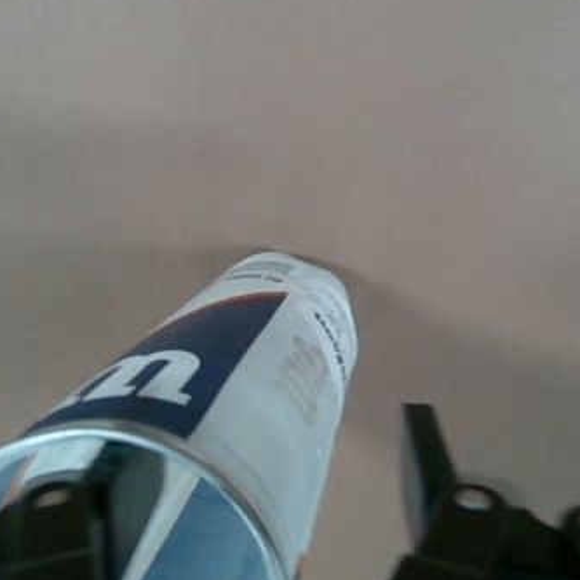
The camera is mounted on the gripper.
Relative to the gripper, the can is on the left.
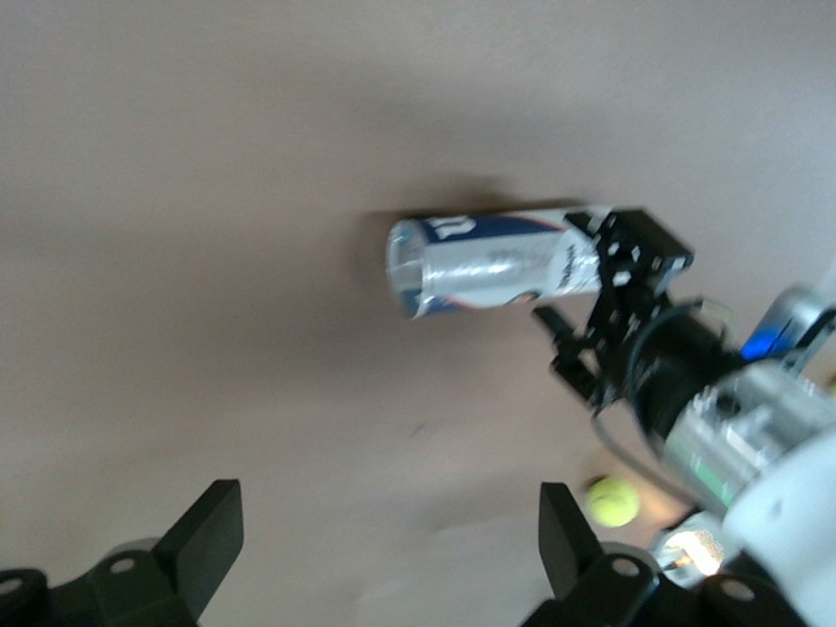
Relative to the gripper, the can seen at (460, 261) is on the right.
